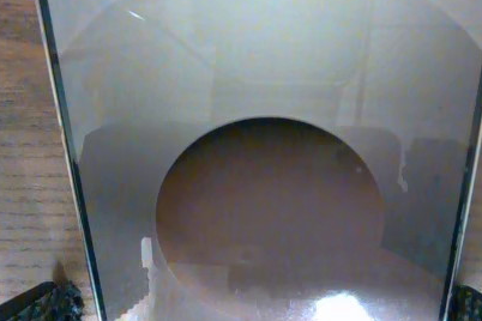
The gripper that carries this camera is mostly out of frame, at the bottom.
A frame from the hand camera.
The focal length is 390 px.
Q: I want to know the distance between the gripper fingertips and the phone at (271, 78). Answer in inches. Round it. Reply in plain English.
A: The phone at (271, 78) lies roughly 2 inches from the fingertips.
